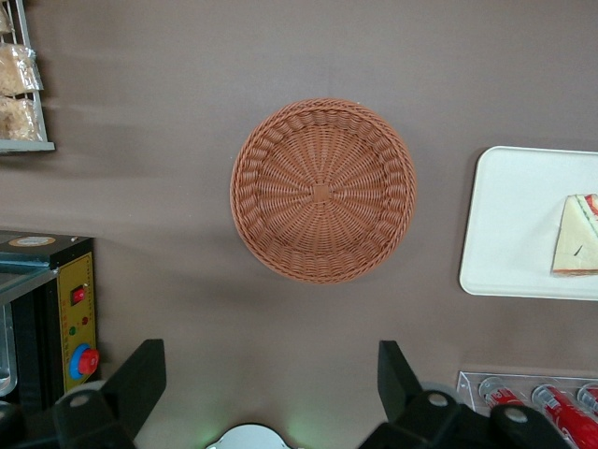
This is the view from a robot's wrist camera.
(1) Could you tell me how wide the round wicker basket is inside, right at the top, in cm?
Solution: Approximately 27.5 cm.
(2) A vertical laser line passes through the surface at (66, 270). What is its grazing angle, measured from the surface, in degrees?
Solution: Approximately 0°.
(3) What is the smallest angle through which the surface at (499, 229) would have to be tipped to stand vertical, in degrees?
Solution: Approximately 90°.
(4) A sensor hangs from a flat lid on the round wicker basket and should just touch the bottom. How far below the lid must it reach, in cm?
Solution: Approximately 4.9 cm.
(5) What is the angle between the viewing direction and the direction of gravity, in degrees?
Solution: Approximately 11°.
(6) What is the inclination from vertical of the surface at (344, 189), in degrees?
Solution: Approximately 88°.
